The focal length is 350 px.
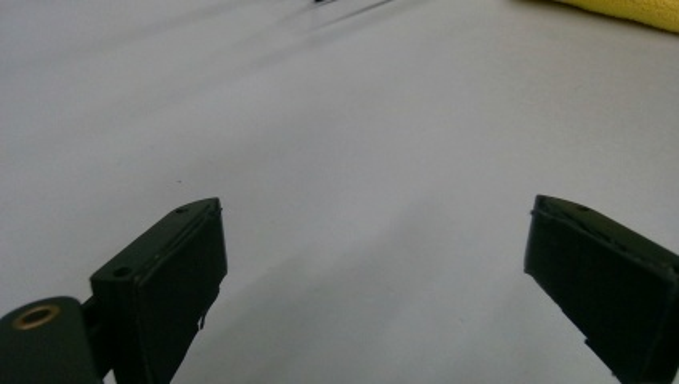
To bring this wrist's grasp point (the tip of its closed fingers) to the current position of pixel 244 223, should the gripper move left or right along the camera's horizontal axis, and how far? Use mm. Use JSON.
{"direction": "left", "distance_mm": 49}

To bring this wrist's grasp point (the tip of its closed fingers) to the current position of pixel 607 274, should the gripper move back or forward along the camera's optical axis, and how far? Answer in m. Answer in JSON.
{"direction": "back", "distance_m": 0.045}

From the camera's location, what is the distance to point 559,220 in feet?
0.262

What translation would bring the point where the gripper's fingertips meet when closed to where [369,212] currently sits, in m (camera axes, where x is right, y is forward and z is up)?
(0.003, 0.035, -0.001)

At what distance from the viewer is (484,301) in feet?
0.427

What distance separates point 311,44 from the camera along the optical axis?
0.211 m

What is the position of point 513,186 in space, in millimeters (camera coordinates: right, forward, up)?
(81, 162, 3)

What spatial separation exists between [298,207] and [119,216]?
0.072 m

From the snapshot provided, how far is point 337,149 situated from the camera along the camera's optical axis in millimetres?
167

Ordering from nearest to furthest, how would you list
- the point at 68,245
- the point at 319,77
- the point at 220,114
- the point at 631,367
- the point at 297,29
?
the point at 631,367 → the point at 68,245 → the point at 220,114 → the point at 319,77 → the point at 297,29

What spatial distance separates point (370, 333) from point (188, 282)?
7.2 cm

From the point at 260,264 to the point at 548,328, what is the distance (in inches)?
4.29

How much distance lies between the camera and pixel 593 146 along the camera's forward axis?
0.180 m

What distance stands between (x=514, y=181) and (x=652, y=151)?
0.086 m

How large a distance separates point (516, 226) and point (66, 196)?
0.189 m

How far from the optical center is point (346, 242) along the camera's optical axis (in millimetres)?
140

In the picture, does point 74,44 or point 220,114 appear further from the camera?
point 74,44

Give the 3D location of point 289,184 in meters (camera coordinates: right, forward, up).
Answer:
(-0.023, 0.154, 0.003)

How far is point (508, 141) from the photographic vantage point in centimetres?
17.8

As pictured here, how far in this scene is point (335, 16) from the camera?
22.7cm

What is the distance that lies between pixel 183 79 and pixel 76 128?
0.056 meters

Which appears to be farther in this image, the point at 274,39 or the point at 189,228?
the point at 274,39

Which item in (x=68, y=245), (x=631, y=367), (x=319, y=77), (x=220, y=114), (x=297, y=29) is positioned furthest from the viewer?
(x=297, y=29)

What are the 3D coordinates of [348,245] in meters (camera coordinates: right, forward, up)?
(0.003, 0.140, -0.021)

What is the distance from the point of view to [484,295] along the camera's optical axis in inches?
5.19

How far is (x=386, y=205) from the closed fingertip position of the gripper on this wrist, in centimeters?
4.0

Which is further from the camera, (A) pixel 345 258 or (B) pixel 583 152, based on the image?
(B) pixel 583 152
